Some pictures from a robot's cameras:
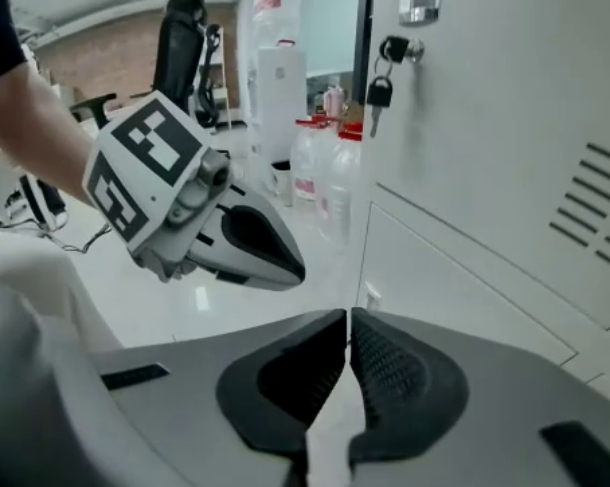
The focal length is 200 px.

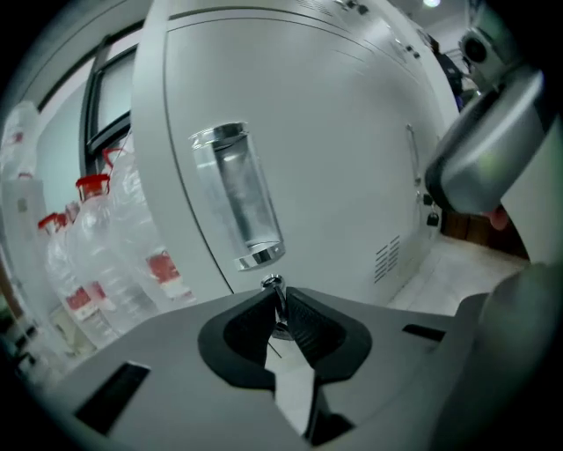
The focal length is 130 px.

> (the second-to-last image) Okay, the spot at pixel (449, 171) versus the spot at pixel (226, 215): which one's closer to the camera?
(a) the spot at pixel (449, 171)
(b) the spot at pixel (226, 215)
(a)
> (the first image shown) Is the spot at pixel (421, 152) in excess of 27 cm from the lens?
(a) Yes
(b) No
(b)
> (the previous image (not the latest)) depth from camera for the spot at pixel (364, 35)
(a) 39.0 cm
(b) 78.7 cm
(b)
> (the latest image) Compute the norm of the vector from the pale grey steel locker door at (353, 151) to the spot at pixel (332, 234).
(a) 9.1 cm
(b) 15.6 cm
(a)
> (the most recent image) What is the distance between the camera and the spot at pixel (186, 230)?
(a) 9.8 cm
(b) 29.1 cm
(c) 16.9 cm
(a)
